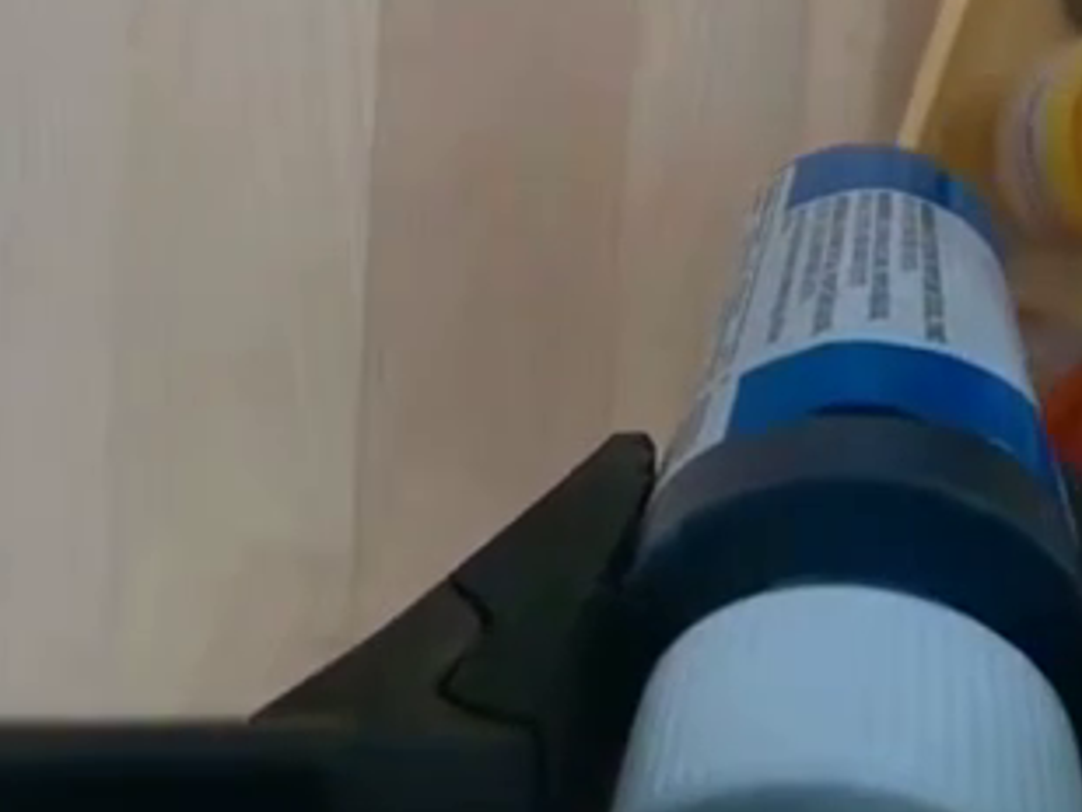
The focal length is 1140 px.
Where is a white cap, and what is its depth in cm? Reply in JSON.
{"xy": [849, 743], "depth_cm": 5.7}
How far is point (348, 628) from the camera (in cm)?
21.8
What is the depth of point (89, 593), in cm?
21.7
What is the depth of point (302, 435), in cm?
21.5
